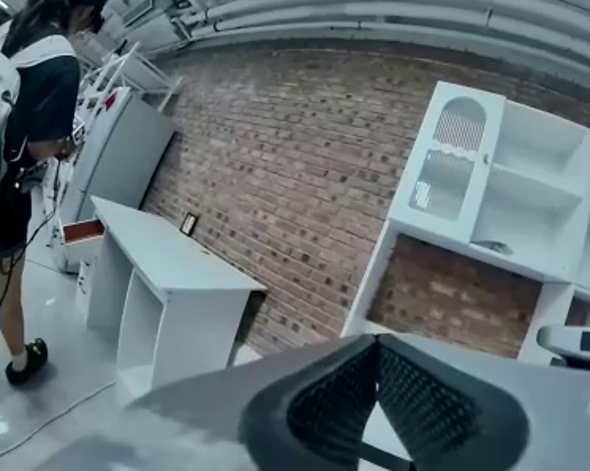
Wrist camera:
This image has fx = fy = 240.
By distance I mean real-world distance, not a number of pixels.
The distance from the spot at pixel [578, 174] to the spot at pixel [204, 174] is 2.042 metres.
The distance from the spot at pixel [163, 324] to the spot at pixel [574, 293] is 1.428 metres.
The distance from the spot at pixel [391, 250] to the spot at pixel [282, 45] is 1.815 metres.
